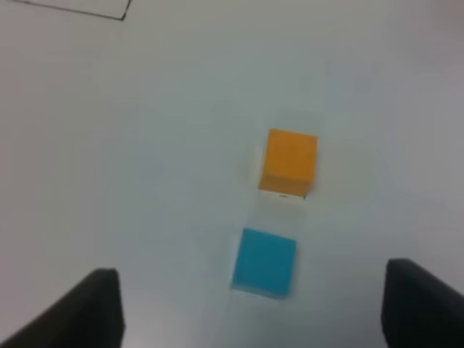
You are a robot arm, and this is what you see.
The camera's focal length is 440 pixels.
distance gripper fingertips→the orange cube at column 288, row 170 in cm? A rough figure will do. 23 centimeters
Moving forward 10 centimeters along where it's aimed, does the hand stay short of the cyan-blue block at column 263, row 272? yes
Side offset from my fingertips to the cyan-blue block at column 263, row 272 in cm? A rough figure will do. right: 2 centimeters
